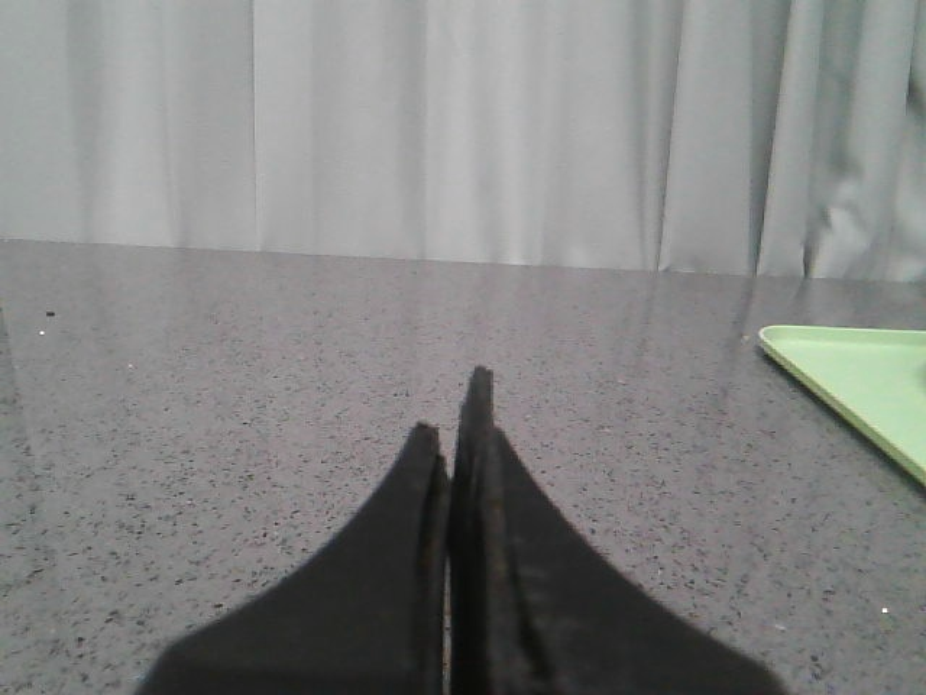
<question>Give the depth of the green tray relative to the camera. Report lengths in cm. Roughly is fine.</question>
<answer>~48 centimeters</answer>
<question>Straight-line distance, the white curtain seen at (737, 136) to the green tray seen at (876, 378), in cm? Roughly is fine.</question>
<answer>~34 centimeters</answer>
